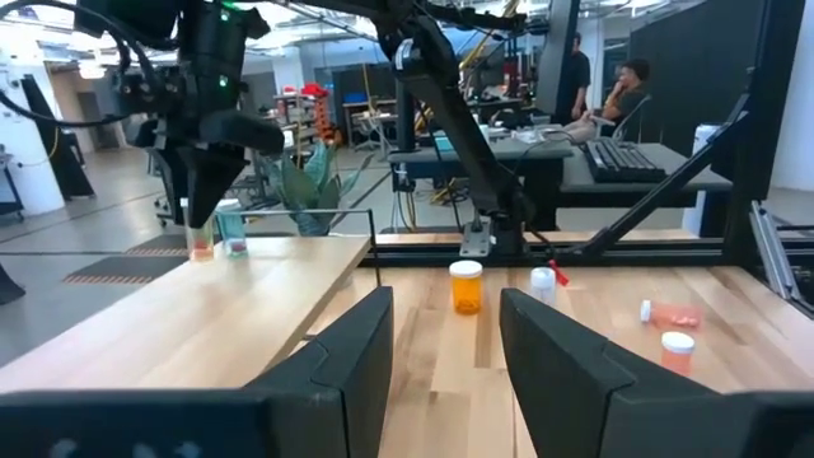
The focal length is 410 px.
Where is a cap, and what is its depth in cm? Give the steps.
Position in the image: (679, 344)
Endpoints: (662, 342), (693, 342)
Size in the image = 693 - 662 = 31 px
Actual size ≈ 2.7 cm
Distance from the camera = focal length * actual size / size in the image = 410 * 2.7 / 31 = 35.7 cm
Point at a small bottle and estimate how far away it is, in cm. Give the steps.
Position in the image: (668, 316)
Endpoints: (640, 312), (701, 320)
Size in the image = sqrt((701 - 640)^2 + (320 - 312)^2) = 62 px
Actual size ≈ 7.2 cm
Distance from the camera = focal length * actual size / size in the image = 410 * 7.2 / 62 = 47.6 cm
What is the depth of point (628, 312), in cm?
54.3
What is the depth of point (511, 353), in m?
0.10
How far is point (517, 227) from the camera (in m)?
0.69
